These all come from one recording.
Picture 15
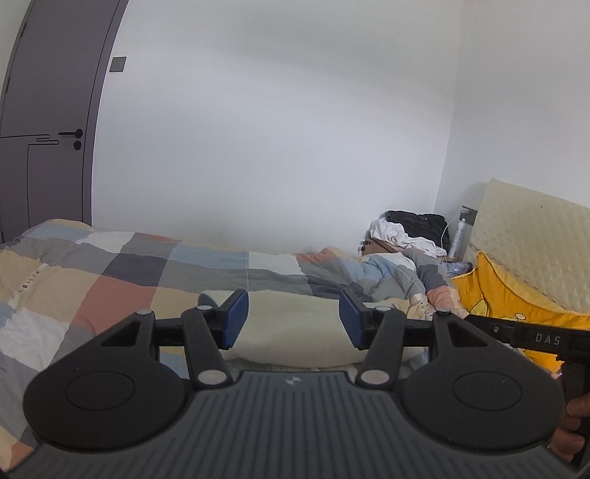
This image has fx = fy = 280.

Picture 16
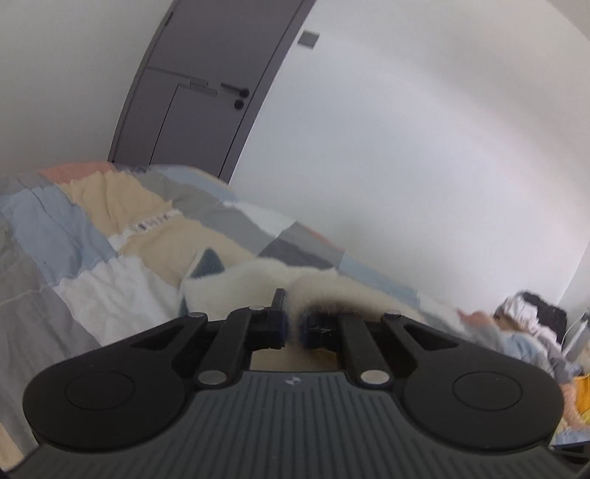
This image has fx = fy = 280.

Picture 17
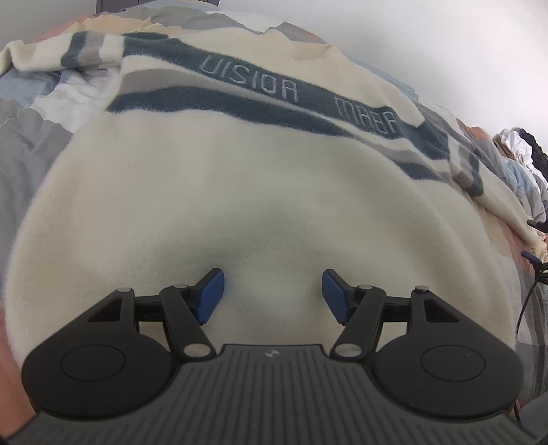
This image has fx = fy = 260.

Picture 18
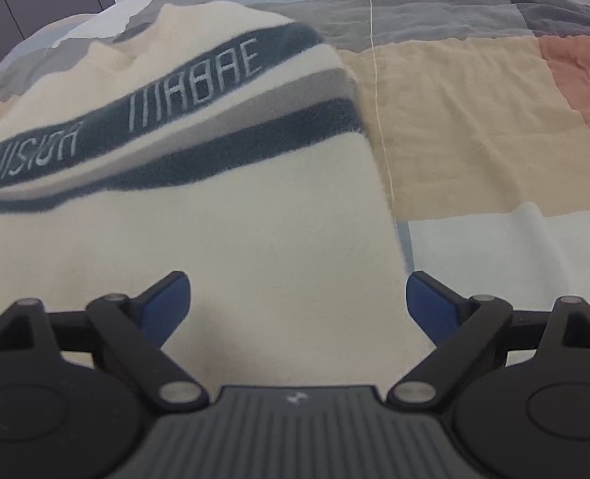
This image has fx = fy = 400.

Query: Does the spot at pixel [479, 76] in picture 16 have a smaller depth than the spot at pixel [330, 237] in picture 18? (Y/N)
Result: N
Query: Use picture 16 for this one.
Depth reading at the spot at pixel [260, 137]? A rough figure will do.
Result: 1.2 metres
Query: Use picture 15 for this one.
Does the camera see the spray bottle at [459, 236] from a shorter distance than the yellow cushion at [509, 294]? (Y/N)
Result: N
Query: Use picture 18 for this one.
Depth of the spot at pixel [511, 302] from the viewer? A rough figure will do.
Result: 0.2 metres
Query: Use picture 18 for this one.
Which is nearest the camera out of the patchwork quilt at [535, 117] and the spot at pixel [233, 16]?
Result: The patchwork quilt at [535, 117]
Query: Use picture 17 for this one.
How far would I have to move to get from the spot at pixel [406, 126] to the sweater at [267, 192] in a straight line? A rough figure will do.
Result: 0.3 metres
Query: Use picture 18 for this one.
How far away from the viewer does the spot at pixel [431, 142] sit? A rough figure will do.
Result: 0.3 metres
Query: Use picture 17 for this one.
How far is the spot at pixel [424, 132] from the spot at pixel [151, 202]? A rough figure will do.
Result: 0.5 metres
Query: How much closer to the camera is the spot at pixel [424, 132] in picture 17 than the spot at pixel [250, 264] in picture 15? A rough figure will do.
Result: 0.5 metres
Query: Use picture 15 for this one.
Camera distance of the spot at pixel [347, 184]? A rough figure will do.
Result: 1.5 metres
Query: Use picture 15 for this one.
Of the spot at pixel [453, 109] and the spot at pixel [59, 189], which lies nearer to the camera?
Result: The spot at pixel [59, 189]
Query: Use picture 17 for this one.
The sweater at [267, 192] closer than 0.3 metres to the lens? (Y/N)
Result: Y
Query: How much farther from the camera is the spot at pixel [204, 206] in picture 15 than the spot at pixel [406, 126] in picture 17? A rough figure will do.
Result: 1.0 metres
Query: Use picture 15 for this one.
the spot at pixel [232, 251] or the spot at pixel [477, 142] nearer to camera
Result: The spot at pixel [232, 251]
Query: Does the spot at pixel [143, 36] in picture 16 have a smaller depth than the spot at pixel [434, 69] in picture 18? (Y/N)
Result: N
